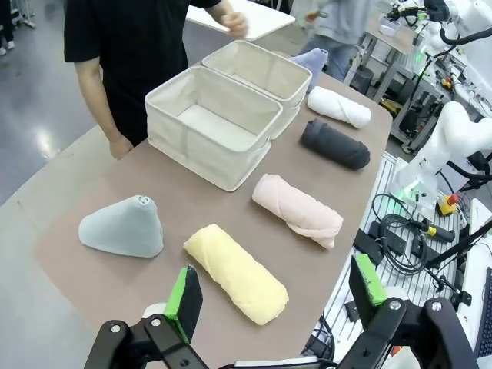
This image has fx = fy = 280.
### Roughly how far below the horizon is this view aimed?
53°

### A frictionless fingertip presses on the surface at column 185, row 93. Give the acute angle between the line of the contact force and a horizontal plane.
3°

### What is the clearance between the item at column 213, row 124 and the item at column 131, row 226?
17.9 cm

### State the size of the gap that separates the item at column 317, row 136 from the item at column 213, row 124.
9.1 cm

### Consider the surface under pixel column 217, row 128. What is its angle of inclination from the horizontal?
1°

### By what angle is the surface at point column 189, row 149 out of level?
89°

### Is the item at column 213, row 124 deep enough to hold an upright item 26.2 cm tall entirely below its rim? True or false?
false

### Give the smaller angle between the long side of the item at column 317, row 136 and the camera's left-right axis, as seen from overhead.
25°

